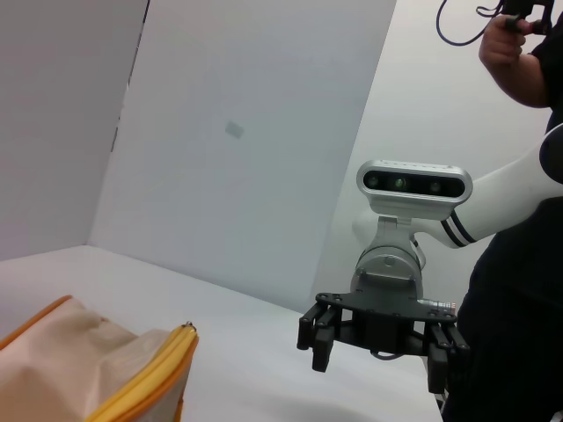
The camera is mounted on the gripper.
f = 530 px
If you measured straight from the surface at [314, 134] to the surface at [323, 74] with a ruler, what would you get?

9.8 centimetres

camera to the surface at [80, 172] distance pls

85.8 centimetres

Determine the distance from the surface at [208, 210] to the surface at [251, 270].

12.6 centimetres

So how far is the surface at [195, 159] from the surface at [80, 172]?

18.6 centimetres

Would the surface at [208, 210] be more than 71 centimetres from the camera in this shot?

yep

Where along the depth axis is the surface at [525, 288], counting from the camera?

83.0 centimetres

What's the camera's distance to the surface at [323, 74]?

88.3 centimetres

